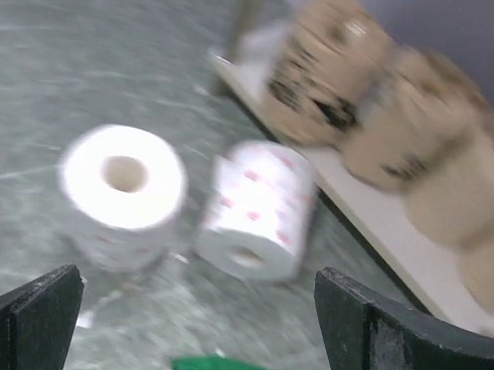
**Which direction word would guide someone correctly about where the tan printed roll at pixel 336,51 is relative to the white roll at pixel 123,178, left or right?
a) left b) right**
b) right

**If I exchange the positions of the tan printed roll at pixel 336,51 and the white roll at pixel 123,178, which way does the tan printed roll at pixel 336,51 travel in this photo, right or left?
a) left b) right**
a) left

